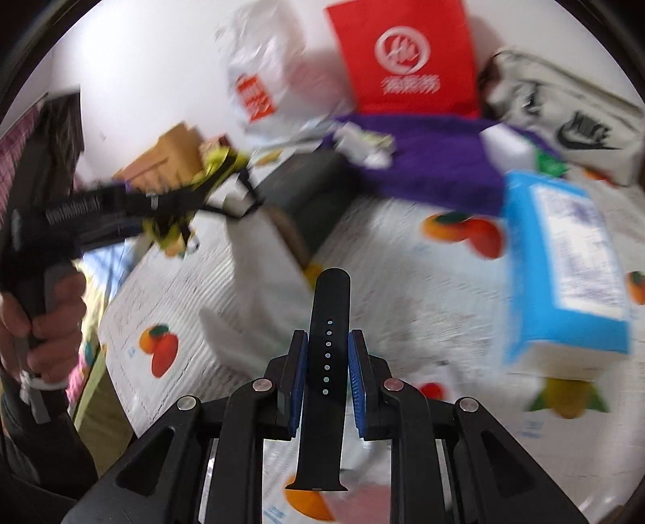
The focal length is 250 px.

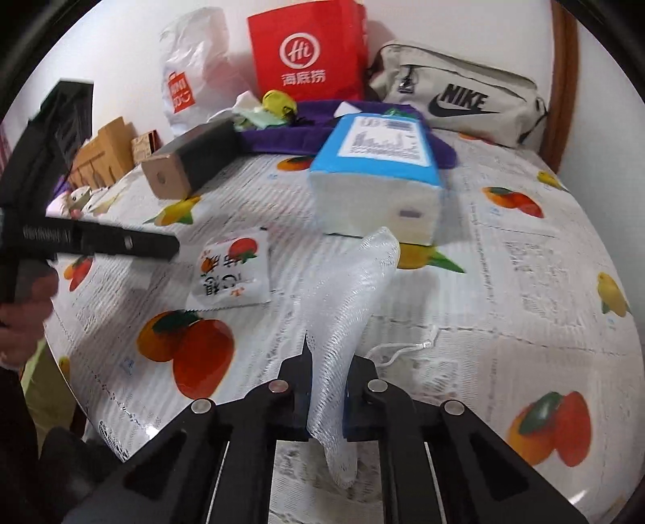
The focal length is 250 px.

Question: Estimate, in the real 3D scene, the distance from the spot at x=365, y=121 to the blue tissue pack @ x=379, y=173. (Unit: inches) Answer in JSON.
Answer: {"answer_in": 4.6}

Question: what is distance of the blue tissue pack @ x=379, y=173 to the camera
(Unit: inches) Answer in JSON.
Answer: {"answer_in": 5.6}

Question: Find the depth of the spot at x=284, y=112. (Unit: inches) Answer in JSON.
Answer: {"answer_in": 12.8}

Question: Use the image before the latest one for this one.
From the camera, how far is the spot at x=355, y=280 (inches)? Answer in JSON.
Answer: {"answer_in": 8.1}

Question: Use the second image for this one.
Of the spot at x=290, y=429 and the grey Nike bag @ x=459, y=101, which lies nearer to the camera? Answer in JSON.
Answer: {"answer": "spot at x=290, y=429"}

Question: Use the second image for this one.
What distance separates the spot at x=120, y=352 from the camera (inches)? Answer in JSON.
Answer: {"answer_in": 5.1}

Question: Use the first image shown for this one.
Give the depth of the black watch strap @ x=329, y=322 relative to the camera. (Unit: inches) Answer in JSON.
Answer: {"answer_in": 5.0}

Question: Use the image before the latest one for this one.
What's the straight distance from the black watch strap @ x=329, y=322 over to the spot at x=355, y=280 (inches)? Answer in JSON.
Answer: {"answer_in": 3.3}

